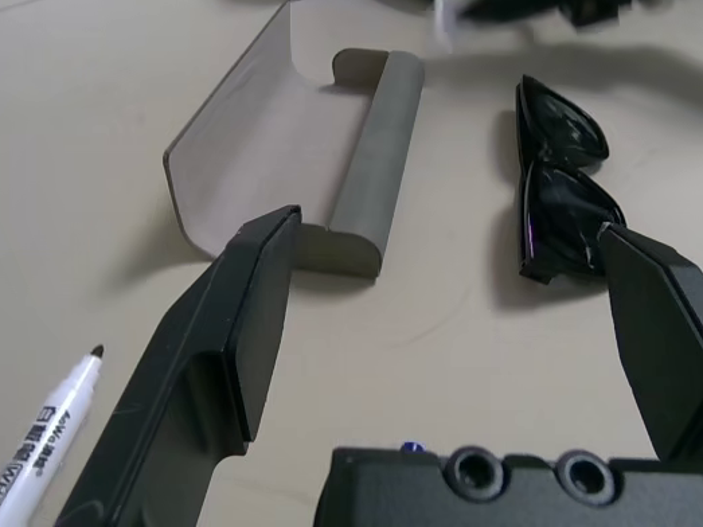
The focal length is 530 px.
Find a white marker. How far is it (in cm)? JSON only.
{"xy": [43, 447], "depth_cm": 16.3}
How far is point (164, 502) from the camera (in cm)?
6.8
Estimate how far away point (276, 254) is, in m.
0.108
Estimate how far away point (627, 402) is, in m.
0.192
